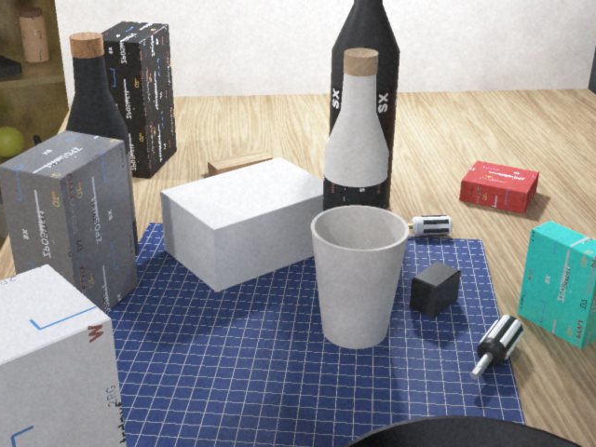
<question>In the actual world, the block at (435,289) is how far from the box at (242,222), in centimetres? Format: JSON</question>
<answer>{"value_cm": 19.2}</answer>
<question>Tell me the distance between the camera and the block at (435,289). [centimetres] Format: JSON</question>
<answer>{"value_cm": 72.6}</answer>
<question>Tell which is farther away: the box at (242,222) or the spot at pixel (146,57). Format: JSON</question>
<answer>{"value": "spot at pixel (146,57)"}</answer>
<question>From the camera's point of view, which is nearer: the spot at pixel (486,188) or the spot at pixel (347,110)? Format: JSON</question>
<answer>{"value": "spot at pixel (347,110)"}</answer>
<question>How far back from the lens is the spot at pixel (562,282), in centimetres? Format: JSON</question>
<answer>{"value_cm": 70.0}</answer>
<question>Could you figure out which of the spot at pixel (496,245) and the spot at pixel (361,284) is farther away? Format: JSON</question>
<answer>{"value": "spot at pixel (496,245)"}</answer>
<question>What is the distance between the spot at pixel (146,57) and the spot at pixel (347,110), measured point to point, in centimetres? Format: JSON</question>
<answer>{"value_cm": 35.4}</answer>
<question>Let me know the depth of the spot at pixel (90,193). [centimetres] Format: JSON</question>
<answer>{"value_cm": 68.5}</answer>
